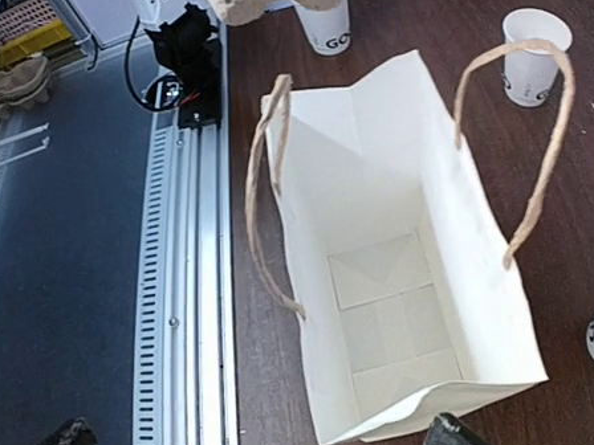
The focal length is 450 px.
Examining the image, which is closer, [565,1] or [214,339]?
[214,339]

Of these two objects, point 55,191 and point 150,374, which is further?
point 55,191

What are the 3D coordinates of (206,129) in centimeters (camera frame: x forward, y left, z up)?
(64.8, 13.4, 13.9)

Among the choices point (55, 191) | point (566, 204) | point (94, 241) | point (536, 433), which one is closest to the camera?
point (536, 433)

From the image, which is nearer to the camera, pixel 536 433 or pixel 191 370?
pixel 536 433

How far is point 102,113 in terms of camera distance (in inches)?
28.63

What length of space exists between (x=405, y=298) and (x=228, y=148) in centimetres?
31.8

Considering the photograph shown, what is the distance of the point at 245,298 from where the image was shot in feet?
1.686

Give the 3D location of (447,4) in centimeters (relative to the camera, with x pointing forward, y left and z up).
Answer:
(67.4, -26.2, 36.3)

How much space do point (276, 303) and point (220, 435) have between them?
0.525 ft

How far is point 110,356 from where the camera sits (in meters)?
0.510

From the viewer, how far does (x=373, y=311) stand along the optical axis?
475 millimetres

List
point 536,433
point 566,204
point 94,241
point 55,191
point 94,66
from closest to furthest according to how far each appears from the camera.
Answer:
1. point 536,433
2. point 566,204
3. point 94,241
4. point 55,191
5. point 94,66

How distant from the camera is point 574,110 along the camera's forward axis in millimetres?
529

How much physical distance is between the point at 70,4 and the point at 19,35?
224 mm

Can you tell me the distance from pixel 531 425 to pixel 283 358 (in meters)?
0.274

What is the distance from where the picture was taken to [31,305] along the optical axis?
0.570 meters

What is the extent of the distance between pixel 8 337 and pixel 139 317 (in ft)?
0.771

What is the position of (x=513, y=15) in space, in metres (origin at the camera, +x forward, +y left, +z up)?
(0.486, -0.281, 0.257)

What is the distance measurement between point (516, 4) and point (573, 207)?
390 millimetres

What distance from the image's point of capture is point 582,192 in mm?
477

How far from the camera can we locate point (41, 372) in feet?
1.690

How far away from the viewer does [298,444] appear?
0.425m
